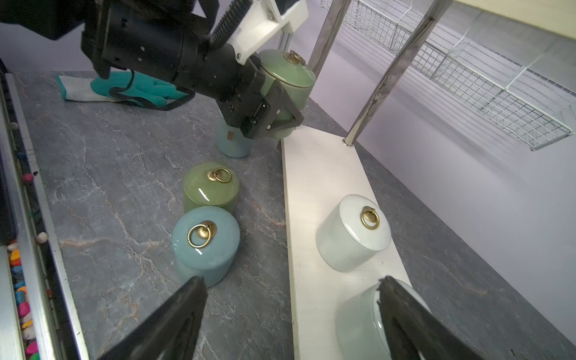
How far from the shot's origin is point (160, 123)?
0.422 meters

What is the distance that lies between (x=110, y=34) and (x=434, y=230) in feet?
2.276

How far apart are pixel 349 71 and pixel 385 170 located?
31.7cm

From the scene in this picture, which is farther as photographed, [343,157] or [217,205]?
[343,157]

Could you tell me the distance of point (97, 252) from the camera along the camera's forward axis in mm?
254

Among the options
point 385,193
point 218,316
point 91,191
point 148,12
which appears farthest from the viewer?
point 385,193

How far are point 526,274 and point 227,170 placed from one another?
73.2cm

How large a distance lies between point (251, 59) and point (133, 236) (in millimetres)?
269

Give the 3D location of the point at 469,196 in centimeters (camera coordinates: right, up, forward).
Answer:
(46.9, -5.2, 52.6)

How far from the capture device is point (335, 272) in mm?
288

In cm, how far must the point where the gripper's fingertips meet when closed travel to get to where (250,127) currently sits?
16.6

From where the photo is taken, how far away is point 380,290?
93 mm

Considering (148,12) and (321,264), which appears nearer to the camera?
(148,12)

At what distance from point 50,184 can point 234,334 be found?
319 mm

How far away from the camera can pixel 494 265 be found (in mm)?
523

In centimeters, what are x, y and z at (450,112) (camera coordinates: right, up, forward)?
(40.8, 14.6, 51.0)

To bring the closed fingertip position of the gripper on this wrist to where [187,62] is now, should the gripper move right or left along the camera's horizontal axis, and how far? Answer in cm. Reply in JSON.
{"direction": "left", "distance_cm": 8.4}

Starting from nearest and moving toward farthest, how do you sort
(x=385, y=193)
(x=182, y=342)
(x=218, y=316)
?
1. (x=182, y=342)
2. (x=218, y=316)
3. (x=385, y=193)

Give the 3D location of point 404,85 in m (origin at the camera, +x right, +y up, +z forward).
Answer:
(0.318, 0.232, 0.561)

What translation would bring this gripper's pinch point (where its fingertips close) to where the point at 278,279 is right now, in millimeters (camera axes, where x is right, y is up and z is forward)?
(-19, -101, 219)

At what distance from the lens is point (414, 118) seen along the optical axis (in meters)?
0.564

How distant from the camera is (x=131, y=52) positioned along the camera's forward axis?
0.467ft

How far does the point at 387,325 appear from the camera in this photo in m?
0.086

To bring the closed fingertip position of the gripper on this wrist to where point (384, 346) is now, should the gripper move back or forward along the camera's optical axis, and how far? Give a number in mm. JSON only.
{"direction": "forward", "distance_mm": 84}

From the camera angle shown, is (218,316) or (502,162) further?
(502,162)

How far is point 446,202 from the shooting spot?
561 mm

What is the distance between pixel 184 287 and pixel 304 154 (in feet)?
1.189
